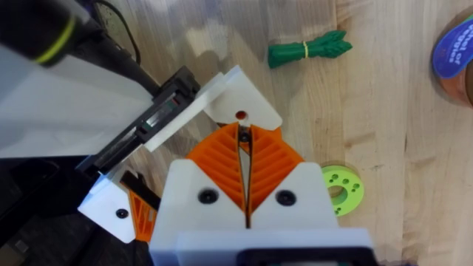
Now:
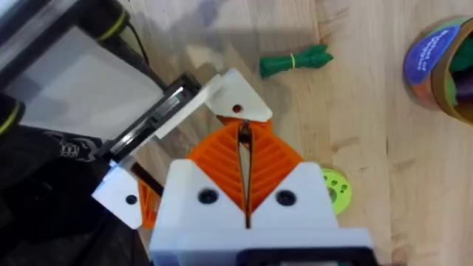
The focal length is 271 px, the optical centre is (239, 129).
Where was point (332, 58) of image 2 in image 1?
[350, 47]
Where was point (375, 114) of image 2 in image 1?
[395, 108]
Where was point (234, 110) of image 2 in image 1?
[238, 117]
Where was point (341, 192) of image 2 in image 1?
[353, 191]
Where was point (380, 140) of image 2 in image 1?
[399, 137]
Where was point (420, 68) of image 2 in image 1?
[453, 60]
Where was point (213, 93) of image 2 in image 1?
[212, 99]
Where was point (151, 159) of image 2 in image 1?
[151, 153]
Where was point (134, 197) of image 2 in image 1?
[125, 211]
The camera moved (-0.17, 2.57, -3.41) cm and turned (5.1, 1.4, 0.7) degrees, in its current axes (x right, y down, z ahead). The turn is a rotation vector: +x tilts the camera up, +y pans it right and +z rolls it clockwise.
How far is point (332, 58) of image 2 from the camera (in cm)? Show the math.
In image 1: (350, 47)
Lens distortion: small
Corrected for the turn = (350, 47) rotated by (-5.1, -1.4, -0.7) degrees = (339, 72)
Disparity in y = 72 - 58 = 14 px
Pixels from centre = 72 - 129 = -57 px
Depth = (focal length * move down - pixels from centre * move ahead) / disparity = (271 * 2.57 - (-57) * (-3.41)) / 14 = (696.47 - 194.37) / 14 = 502.1 / 14 = 35.9 cm
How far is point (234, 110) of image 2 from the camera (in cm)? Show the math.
In image 1: (238, 117)
Lens distortion: small
Corrected for the turn = (238, 117) rotated by (-5.1, -1.4, -0.7) degrees = (231, 141)
Disparity in y = 141 - 110 = 31 px
Pixels from centre = 141 - 129 = 12 px
Depth = (focal length * move down - pixels from centre * move ahead) / disparity = (271 * 2.57 - 12 * (-3.41)) / 31 = (696.47 - (-40.92)) / 31 = 737.39 / 31 = 23.8 cm
